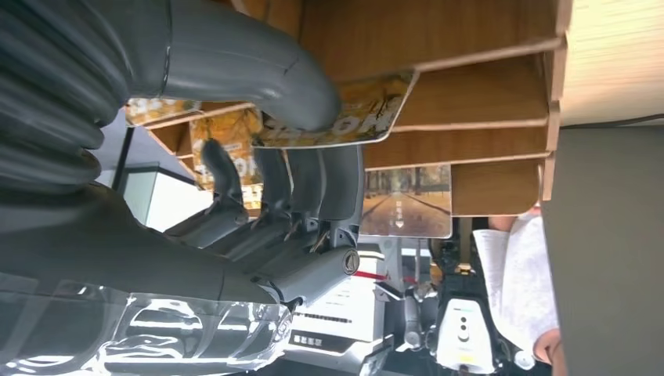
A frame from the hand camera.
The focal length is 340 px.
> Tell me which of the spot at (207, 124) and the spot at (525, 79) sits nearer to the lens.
spot at (525, 79)
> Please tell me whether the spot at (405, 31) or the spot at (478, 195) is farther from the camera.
spot at (478, 195)
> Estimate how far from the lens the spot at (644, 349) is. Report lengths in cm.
22
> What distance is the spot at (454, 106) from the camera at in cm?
14
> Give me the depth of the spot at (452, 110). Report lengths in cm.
14
